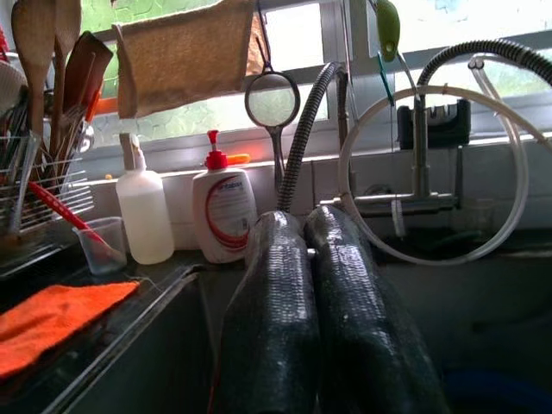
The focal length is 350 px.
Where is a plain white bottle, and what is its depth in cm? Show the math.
Pixel: (143, 212)
Edge pixels: (128, 132), (155, 263)
Size in the image = √((155 − 128)² + (263 − 132)²) = 134 px
Physical size ≈ 20.3 cm
Depth = focal length × physical size / size in the image = 350 × 20.3 / 134 = 53.0 cm
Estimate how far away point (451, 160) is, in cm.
44.6
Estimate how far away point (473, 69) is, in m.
0.388
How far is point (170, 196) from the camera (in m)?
0.553
